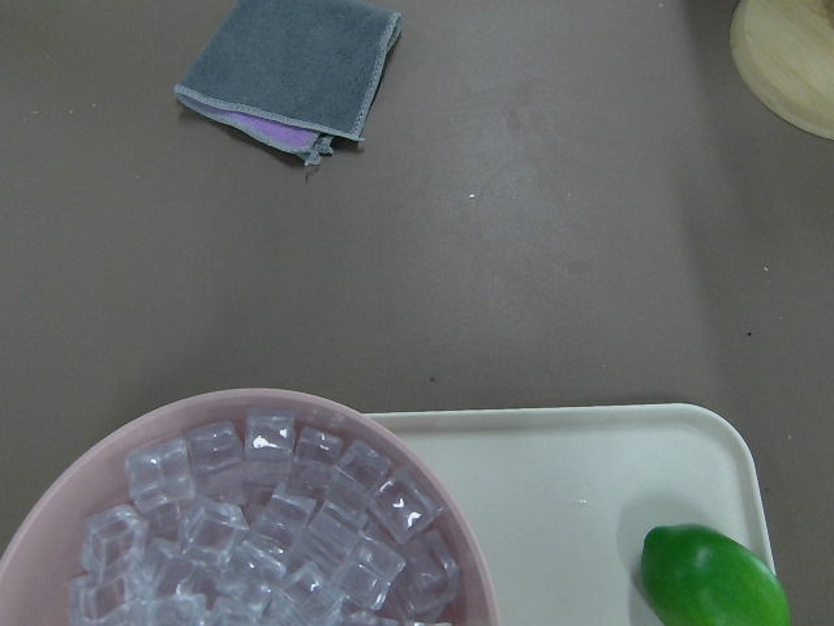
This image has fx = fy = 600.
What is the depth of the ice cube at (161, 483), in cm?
27.0
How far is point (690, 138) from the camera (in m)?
0.396
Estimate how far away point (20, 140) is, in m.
0.424
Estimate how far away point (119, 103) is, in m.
0.430
